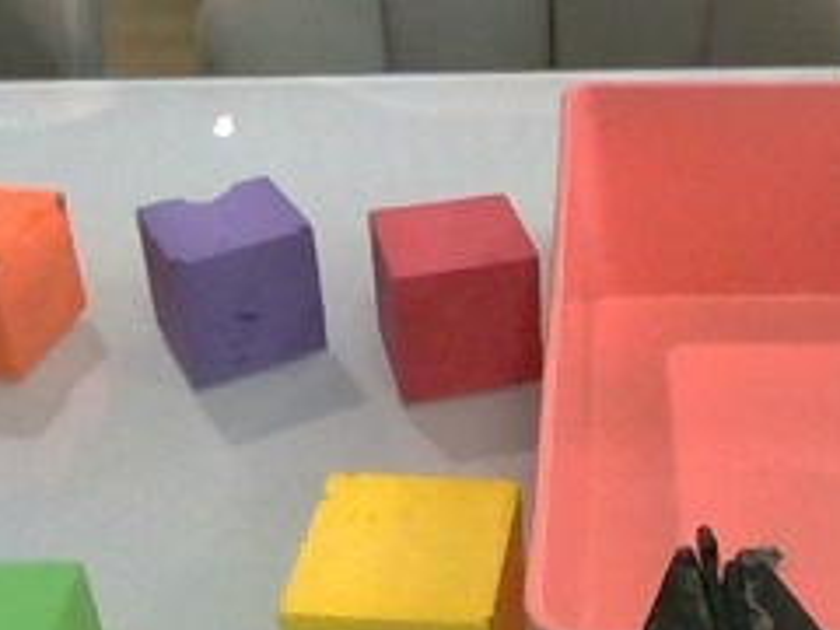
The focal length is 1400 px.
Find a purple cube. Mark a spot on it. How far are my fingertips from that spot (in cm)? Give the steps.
Where the fingertips would meet: pixel (661, 578), depth ~ 10.0 cm
Purple cube: pixel (236, 281), depth ~ 56.9 cm
Forward = object depth - fingertip depth = 56.9 - 10.0 = 46.9 cm
Right of the fingertips ~ -13.7 cm
Down from the fingertips ~ -1.6 cm
Straight-line distance = sqrt(forward**2 + right**2 + down**2) = sqrt(46.9**2 + (-13.7)**2 + (-1.6)**2) = 48.9 cm
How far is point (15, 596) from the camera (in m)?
0.383
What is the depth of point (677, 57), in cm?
105.1
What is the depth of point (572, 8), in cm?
107.2
